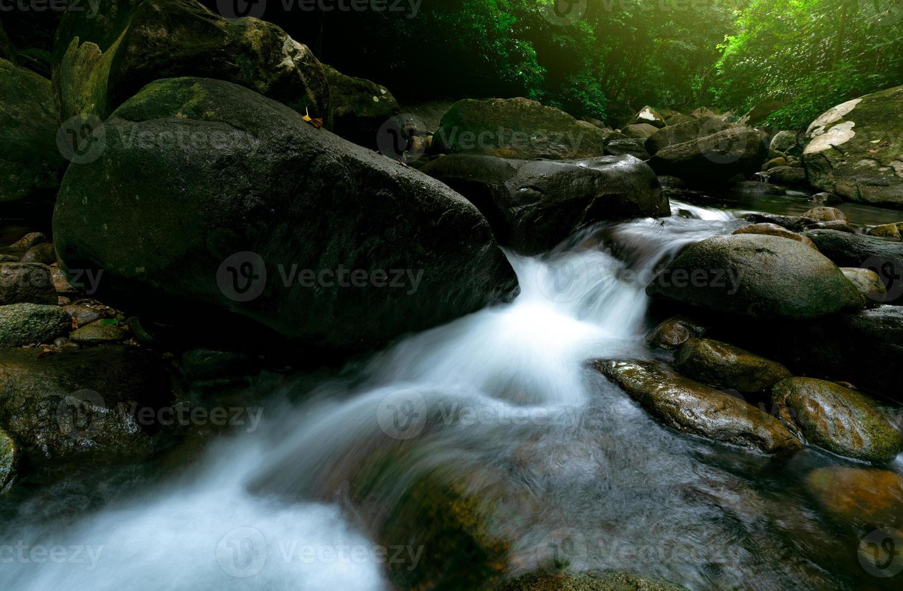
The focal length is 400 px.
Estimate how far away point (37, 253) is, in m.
4.055
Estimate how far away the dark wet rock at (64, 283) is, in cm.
364.1
